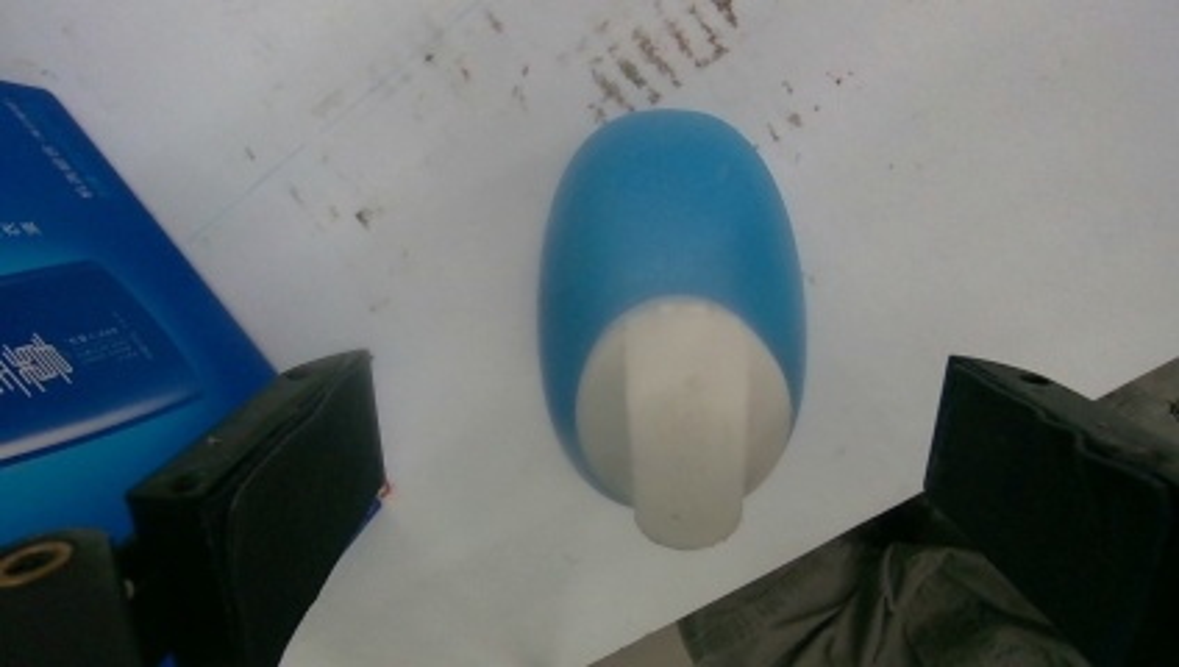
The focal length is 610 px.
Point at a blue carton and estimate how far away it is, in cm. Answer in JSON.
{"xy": [132, 362], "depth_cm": 22.9}
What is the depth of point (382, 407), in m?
0.299
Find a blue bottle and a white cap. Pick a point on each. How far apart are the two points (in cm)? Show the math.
Blue bottle: pixel (674, 323), depth ≈ 8.9 cm
White cap: pixel (685, 412), depth ≈ 8.3 cm
Difference across the image ≈ 1.2 cm
Depth difference = 8.9 − 8.3 = 0.6 cm
Straight-line distance = √(difference across the image² + depth difference²) = √(1.2² + 0.6²) = 1.3 cm
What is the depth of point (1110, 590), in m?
0.065
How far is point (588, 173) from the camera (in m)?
0.118
